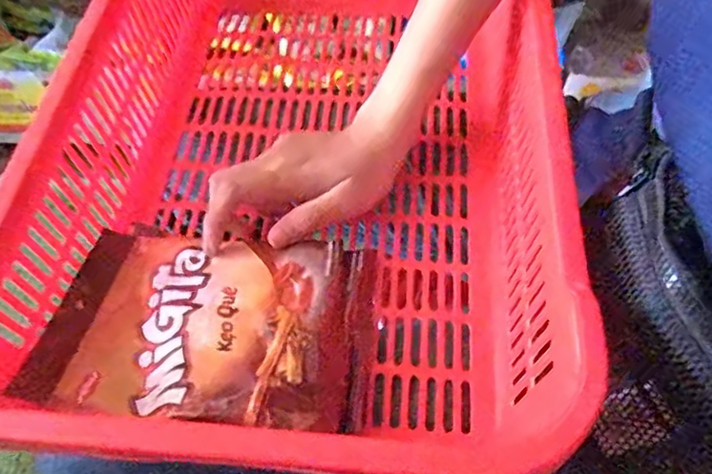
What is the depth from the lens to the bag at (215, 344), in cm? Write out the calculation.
Edges: (43, 330), (372, 358)
Physical size parallel to the image plane ≈ 19.0 cm
Size in the image = √((372 - 43)² + (358 - 330)²) = 330 px
Focal length ≈ 570 px
Depth = focal length × physical size / size in the image = 570 × 19.0 / 330 = 32.8 cm
